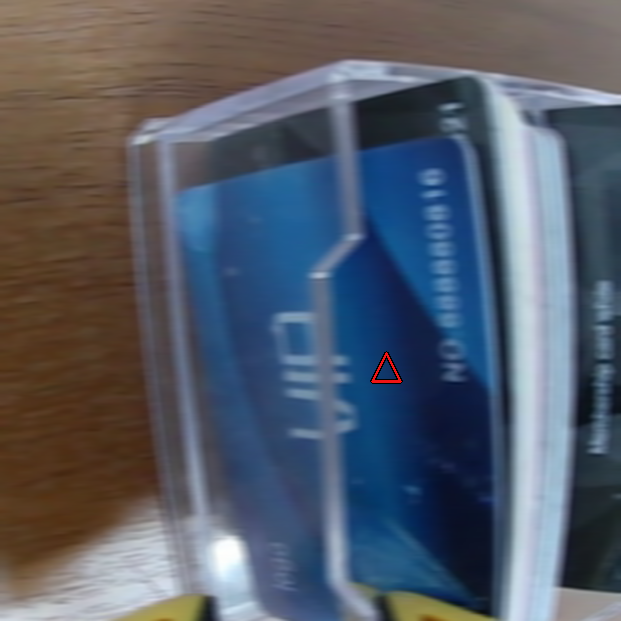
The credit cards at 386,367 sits 1.9 inches from the gripper's fingertips.
